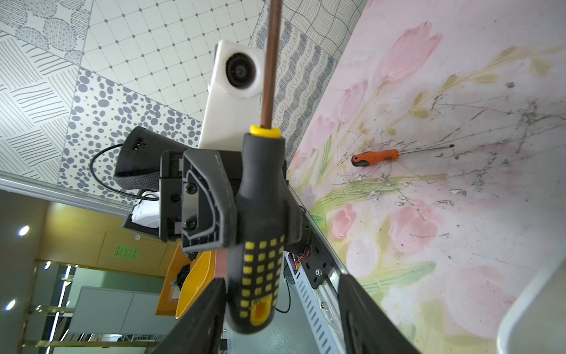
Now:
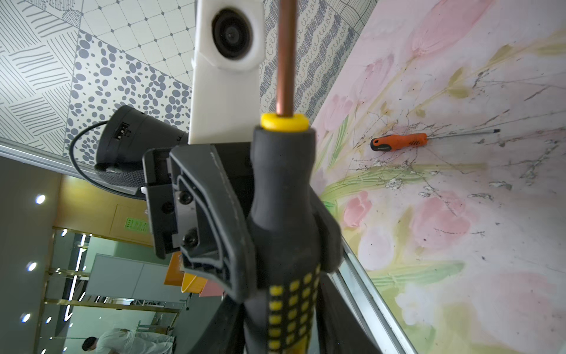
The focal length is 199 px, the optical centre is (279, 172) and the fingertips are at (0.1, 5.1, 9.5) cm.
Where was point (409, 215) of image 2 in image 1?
[388, 223]
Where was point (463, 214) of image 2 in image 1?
[431, 219]
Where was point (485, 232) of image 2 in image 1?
[449, 234]
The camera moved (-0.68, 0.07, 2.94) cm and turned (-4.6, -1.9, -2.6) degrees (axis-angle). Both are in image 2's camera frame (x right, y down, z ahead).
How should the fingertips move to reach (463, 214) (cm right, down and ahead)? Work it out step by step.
Match in image 1: (431, 219)
Lens distortion: small
With the camera's turn undone = (431, 219) rotated by (4.6, 1.9, 2.6) degrees = (437, 210)
Parallax in x = 437 − 463 = -26 px
Pixels from centre = 437 − 279 = 158 px
Depth = (focal length × move right − pixels from centre × move ahead) ÷ parallax = (199 × (-0.68) − 158 × 2.94) ÷ (-26) = (-135.32 − 464.52) ÷ (-26) = -599.84 ÷ (-26) = 23.1 cm
Right of the camera ≈ 21.4 cm
Down from the camera ≈ 4.6 cm
From the fingertips = (right, down, depth) − fingertips = (21.4, 4.6, 23.1) − (0.1, 5.1, 9.5) = (21.3, -0.5, 13.6) cm
Is that point where the fingertips would close? no
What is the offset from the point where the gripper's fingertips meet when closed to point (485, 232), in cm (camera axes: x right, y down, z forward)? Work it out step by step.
Match in image 1: (449, 234)
Lens distortion: small
With the camera's turn undone = (449, 234) rotated by (4.6, 1.9, 2.6) degrees = (454, 226)
Parallax in x = 454 − 485 = -31 px
Pixels from centre = 454 − 279 = 175 px
Depth = (focal length × move right − pixels from centre × move ahead) ÷ parallax = (199 × (-0.68) − 175 × 2.94) ÷ (-31) = (-135.32 − 514.5) ÷ (-31) = -649.82 ÷ (-31) = 21.0 cm
Right of the camera ≈ 21.8 cm
Down from the camera ≈ 5.9 cm
From the fingertips = (right, down, depth) − fingertips = (21.8, 5.9, 21.0) − (0.1, 5.1, 9.5) = (21.7, 0.8, 11.5) cm
Is that point where the fingertips would close? no
